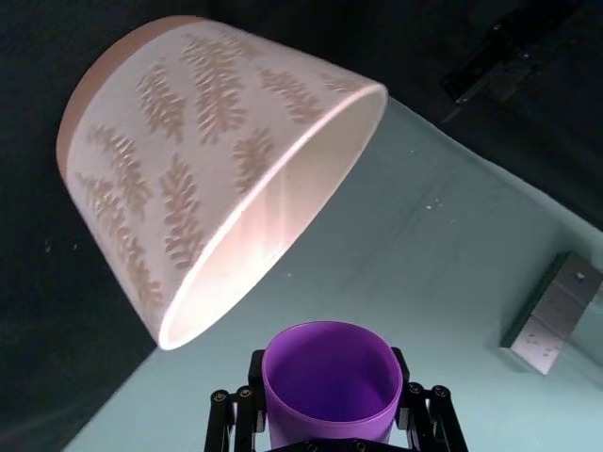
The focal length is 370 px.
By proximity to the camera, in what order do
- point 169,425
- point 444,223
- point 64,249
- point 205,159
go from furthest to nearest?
1. point 444,223
2. point 169,425
3. point 64,249
4. point 205,159

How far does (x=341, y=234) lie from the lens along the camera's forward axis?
81.2 centimetres

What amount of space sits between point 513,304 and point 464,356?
6.25 inches

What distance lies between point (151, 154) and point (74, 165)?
1.52 inches

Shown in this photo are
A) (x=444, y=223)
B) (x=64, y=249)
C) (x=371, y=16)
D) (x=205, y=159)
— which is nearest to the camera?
(x=205, y=159)

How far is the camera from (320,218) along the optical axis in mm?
818

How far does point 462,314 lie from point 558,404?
254 mm

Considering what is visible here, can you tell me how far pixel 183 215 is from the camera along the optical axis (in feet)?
0.322

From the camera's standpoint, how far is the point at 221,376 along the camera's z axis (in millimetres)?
731

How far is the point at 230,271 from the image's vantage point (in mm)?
195

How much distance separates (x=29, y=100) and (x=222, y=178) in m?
0.071

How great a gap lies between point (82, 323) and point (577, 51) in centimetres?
81.3

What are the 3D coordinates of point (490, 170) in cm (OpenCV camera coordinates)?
(44.4, -13.0, 86.6)

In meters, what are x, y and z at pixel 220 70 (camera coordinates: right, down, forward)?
(-0.024, -0.047, 0.110)

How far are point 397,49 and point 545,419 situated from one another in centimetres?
77.2

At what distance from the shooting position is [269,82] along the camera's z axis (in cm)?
10.6

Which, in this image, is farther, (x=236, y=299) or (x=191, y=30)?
(x=236, y=299)

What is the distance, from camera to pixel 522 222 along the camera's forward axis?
837 mm

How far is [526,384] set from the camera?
2.463 ft

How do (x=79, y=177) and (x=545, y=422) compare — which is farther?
(x=545, y=422)

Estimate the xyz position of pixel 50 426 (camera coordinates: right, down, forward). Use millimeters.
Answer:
(-230, 183, 337)

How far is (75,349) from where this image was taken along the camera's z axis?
0.894 feet

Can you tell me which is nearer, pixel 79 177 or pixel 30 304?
pixel 79 177
